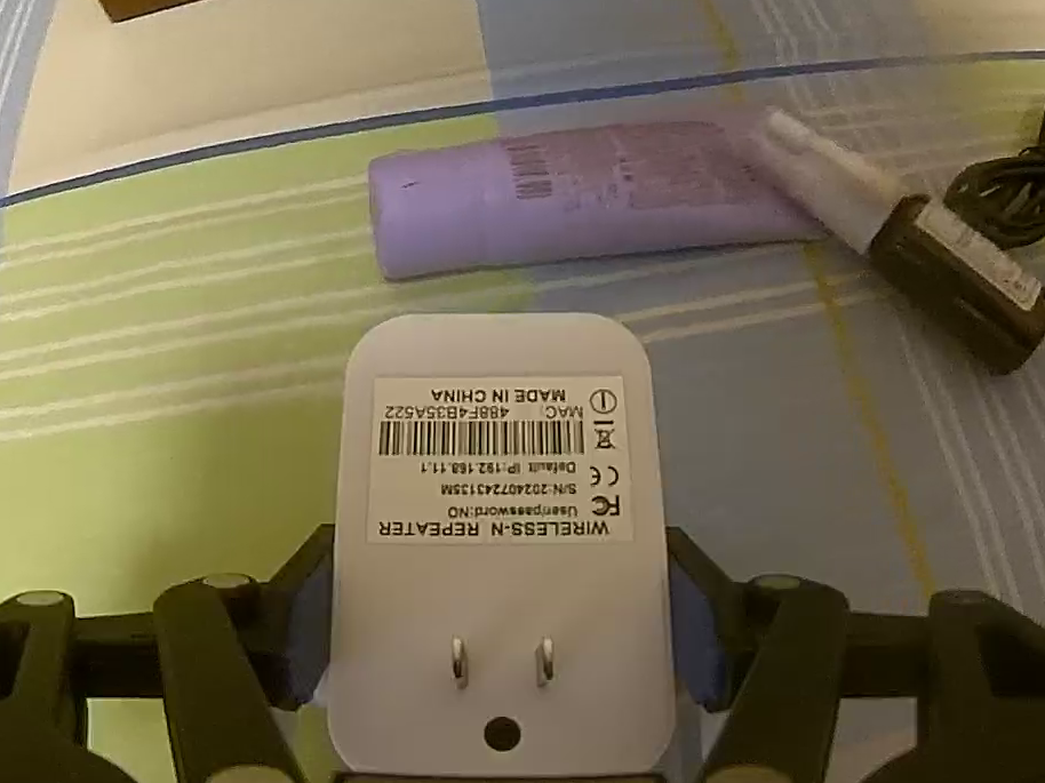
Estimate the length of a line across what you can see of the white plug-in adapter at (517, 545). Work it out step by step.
Physical size ≈ 5.4 cm
Endpoints: (335, 545), (667, 545)
Apparent size = 667 - 335 = 332 px
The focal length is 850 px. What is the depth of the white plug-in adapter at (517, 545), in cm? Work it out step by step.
Depth = focal length · physical size / apparent size = 850 · 5.4 / 332 = 13.8 cm
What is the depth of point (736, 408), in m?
0.187
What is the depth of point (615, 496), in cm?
13.8
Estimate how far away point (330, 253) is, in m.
0.208
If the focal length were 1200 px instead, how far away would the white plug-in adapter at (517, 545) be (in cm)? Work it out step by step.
Depth = focal length · physical size / apparent size = 1200 · 5.4 / 332 = 19.5 cm
